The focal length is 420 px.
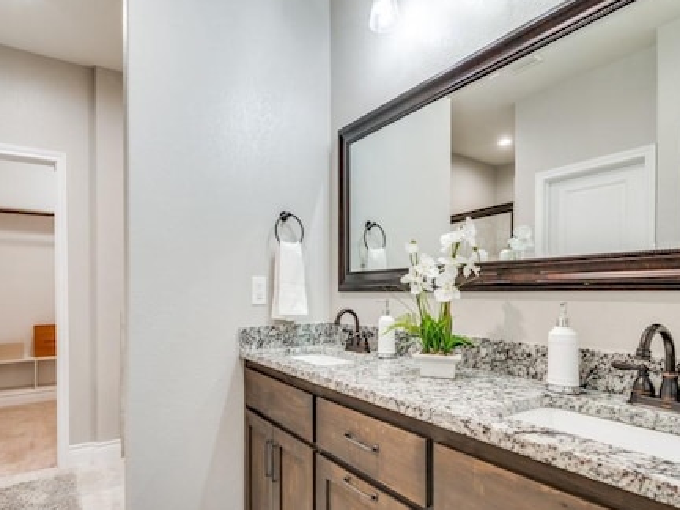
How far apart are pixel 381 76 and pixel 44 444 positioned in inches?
130

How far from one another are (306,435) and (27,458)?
2.49 metres

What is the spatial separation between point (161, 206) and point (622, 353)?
5.04ft

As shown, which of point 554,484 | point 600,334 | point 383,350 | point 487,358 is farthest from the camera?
point 383,350

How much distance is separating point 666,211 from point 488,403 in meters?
0.62

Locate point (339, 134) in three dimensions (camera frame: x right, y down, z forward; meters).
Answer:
(-0.02, -0.56, 2.09)

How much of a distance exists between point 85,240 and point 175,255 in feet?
4.77

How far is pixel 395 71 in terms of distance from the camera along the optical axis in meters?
1.83

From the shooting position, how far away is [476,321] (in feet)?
4.84

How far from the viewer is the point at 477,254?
1.42 m

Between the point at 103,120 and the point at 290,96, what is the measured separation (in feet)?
5.00

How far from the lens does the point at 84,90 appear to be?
2.78 meters

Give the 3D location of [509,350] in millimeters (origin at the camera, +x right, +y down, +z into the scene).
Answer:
(510, 299, 1345)

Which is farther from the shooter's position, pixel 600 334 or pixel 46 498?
pixel 46 498

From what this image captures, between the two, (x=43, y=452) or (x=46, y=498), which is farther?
(x=43, y=452)

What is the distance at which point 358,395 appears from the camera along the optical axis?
3.59 ft

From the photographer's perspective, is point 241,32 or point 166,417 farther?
point 241,32

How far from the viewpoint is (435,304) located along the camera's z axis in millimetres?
1668

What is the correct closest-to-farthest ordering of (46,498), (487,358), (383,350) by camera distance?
(487,358) → (383,350) → (46,498)

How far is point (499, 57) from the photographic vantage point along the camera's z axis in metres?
1.45

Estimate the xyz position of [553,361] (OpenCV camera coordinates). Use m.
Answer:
(0.54, 0.28, 1.15)

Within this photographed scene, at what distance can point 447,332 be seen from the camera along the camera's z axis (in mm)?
1320

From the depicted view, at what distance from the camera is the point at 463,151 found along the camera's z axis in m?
1.56
